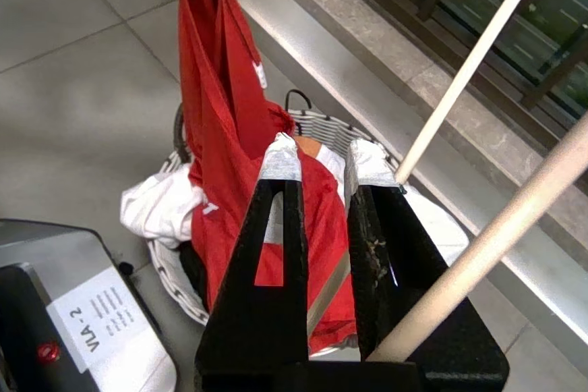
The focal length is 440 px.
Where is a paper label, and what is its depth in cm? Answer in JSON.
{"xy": [96, 315], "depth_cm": 58.1}
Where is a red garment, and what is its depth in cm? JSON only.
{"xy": [234, 123], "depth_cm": 42.5}
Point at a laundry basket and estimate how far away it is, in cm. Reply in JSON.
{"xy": [318, 126], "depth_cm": 69.8}
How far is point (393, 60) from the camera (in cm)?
85.4
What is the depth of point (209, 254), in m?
0.557
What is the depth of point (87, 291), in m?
0.594
